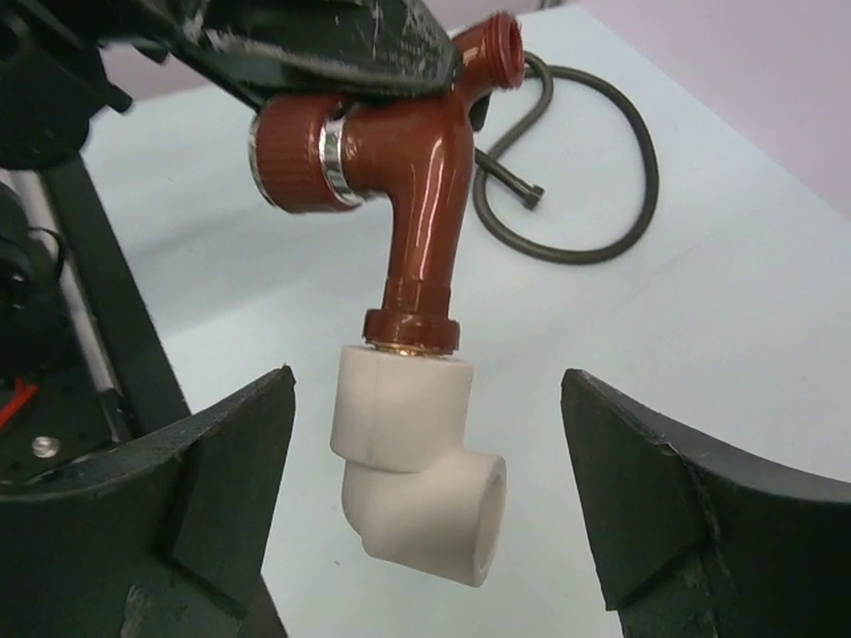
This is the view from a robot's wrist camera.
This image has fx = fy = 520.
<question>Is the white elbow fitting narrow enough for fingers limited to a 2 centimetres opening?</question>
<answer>nope</answer>
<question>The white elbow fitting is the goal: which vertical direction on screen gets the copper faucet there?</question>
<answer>down</answer>
